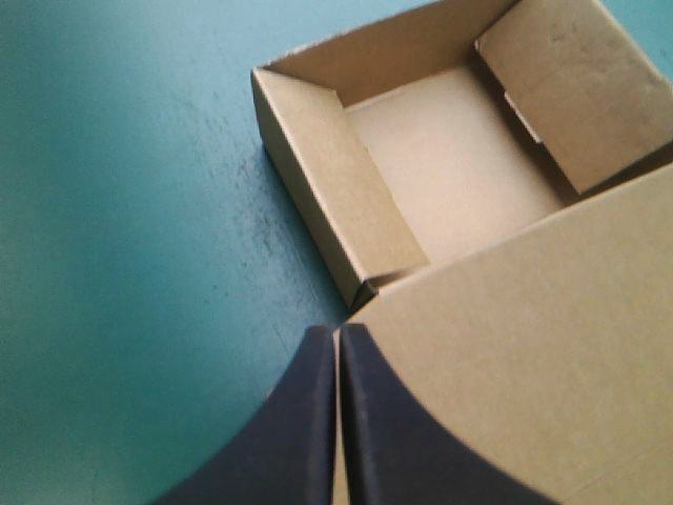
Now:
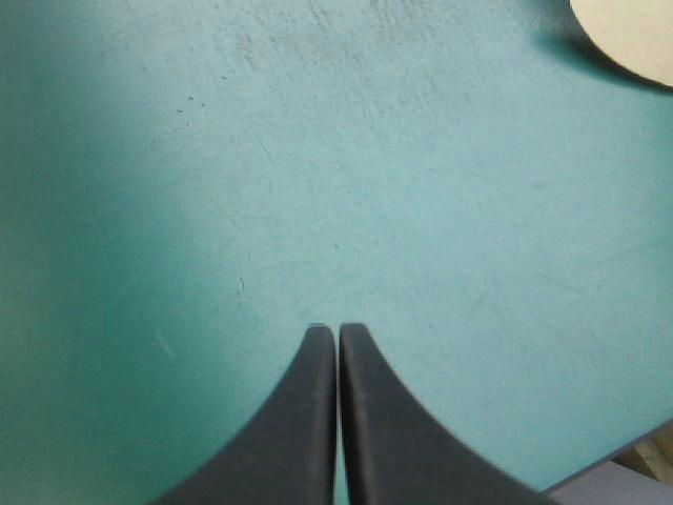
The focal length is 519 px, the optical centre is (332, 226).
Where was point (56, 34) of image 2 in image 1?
[90, 224]
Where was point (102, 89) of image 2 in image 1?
[134, 287]
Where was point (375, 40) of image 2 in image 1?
hidden
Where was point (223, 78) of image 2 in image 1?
[242, 270]
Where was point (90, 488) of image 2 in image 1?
out of view
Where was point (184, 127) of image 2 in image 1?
[208, 326]
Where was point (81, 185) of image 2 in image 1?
[120, 392]
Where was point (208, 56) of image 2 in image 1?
[228, 246]
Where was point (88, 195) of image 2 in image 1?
[127, 402]
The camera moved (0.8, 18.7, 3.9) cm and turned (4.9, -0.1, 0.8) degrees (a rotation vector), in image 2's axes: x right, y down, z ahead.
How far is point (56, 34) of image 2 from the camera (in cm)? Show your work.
Same point in image 1: (90, 224)
Lens distortion: small
Corrected for the turn = (90, 224) rotated by (-4.9, 0.1, -0.8) degrees = (91, 272)
Parallax in y = 272 - 34 = 238 px
Pixels from centre = 272 - 226 = 46 px
Depth = (focal length × move down - pixels from centre × move ahead) / parallax = (519 × 18.7 - 46 × 3.9) / 238 = (9705.3 - 179.4) / 238 = 9525.9 / 238 = 40.0 cm
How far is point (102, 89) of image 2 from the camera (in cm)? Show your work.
Same point in image 1: (134, 287)
Lens distortion: small
Corrected for the turn = (134, 287) rotated by (-4.9, 0.1, -0.8) degrees = (133, 335)
Parallax in y = 335 - 89 = 246 px
Pixels from centre = 335 - 226 = 109 px
Depth = (focal length × move down - pixels from centre × move ahead) / parallax = (519 × 18.7 - 109 × 3.9) / 246 = (9705.3 - 425.1) / 246 = 9280.2 / 246 = 37.7 cm
